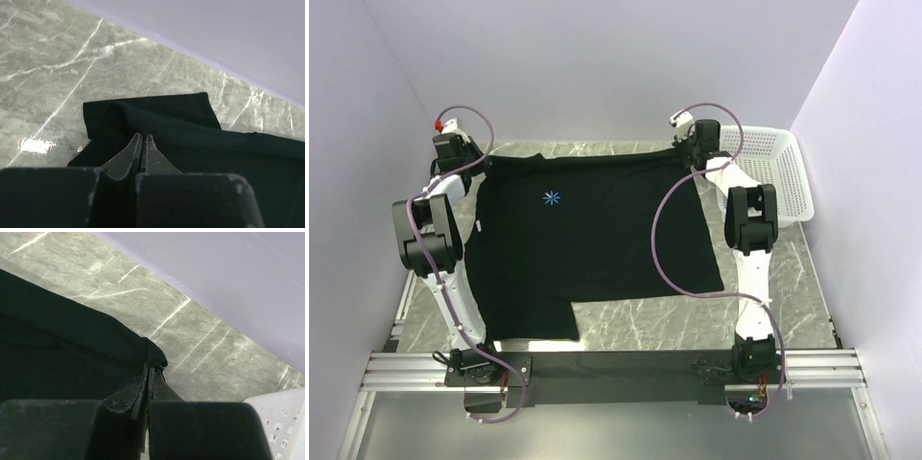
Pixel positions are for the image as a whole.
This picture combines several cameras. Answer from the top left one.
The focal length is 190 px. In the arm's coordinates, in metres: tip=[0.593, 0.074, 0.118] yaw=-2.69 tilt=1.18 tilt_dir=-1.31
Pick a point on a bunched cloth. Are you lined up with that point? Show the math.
Bunched cloth: at (214, 142)
Where the gripper would land if it went straight down: (117, 145)
Gap right in the picture ≈ 0.143 m
Gap up in the picture ≈ 0.011 m
Picture right, in the arm's axes = (cos(yaw), sin(yaw)) = (cos(-2.69), sin(-2.69)) = (-0.900, -0.436)
Picture up, in the arm's axes = (-sin(yaw), cos(yaw)) = (0.436, -0.900)
Move = gap right × picture right + gap up × picture up = 0.143 × (-0.900, -0.436) + 0.011 × (0.436, -0.900) = (-0.124, -0.072) m
Goal = tip + move = (0.593, 0.074) + (-0.124, -0.072) = (0.469, 0.002) m
Length of the move = √((-0.124)² + (-0.072)²) = 0.143 m
Lined up (within 0.02 m)? 0.143 ≥ 0.02, so no
